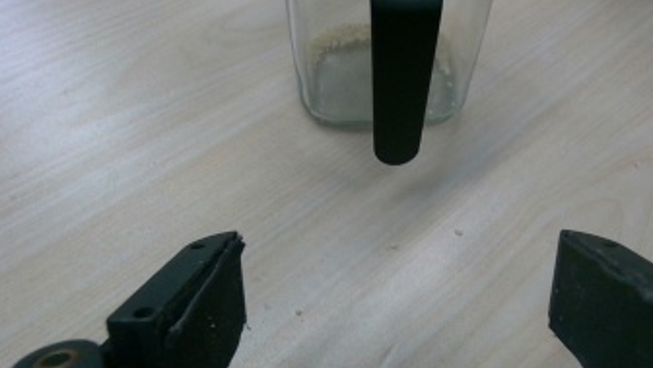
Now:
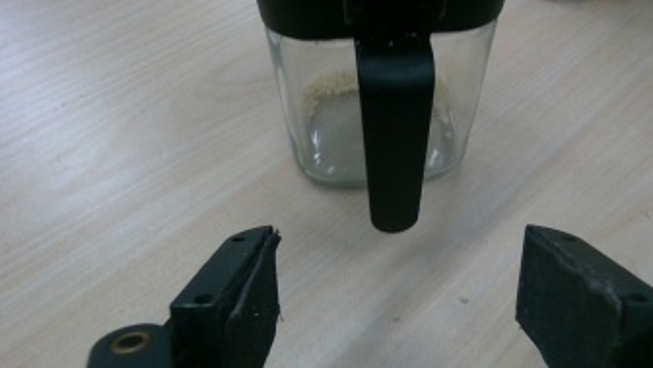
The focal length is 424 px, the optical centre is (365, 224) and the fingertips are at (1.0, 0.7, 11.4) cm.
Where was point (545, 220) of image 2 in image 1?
[540, 166]
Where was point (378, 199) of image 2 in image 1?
[382, 131]
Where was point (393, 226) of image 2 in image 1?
[395, 158]
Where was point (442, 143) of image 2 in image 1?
[443, 91]
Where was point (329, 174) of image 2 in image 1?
[334, 115]
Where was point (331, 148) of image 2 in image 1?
[337, 93]
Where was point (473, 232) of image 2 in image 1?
[470, 173]
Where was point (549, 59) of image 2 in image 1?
[549, 20]
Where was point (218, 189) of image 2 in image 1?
[224, 127]
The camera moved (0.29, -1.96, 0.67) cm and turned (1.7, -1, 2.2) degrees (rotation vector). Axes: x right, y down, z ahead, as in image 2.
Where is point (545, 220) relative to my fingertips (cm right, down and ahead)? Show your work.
Match in image 1: (540, 166)
Lens distortion: small
Corrected for the turn = (540, 166) rotated by (-1.7, 1, -2.2) degrees = (546, 172)
Parallax in y = 172 - 220 = -48 px
Pixels from centre = 172 - 224 = -52 px
Depth = (focal length · move down - pixels from centre · move ahead) / parallax = (424 · (-1.96) - (-52) · 0.67) / (-48) = (-831.04 - (-34.84)) / (-48) = -796.2 / (-48) = 16.6 cm
Right of the camera = (x - centre x) · depth / focal length = (545 - 365) · 16.6 / 424 = 7.0 cm
Down from the camera = (y - centre y) · depth / focal length = (220 - 224) · 16.6 / 424 = -0.2 cm
From the fingertips = (right, down, depth) - fingertips = (7.0, -0.2, 16.6) - (1.0, 0.7, 11.4) = (6.0, -0.9, 5.2) cm
Between the fingers? no
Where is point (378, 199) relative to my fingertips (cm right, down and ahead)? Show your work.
Match in image 1: (382, 131)
Lens distortion: small
Corrected for the turn = (382, 131) rotated by (-1.7, 1, -2.2) degrees = (386, 143)
Parallax in y = 143 - 199 = -56 px
Pixels from centre = 143 - 224 = -81 px
Depth = (focal length · move down - pixels from centre · move ahead) / parallax = (424 · (-1.96) - (-81) · 0.67) / (-56) = (-831.04 - (-54.27)) / (-56) = -776.77 / (-56) = 13.9 cm
Right of the camera = (x - centre x) · depth / focal length = (378 - 365) · 13.9 / 424 = 0.4 cm
Down from the camera = (y - centre y) · depth / focal length = (199 - 224) · 13.9 / 424 = -0.8 cm
From the fingertips = (right, down, depth) - fingertips = (0.4, -0.8, 13.9) - (1.0, 0.7, 11.4) = (-0.6, -1.5, 2.5) cm
Between the fingers? no
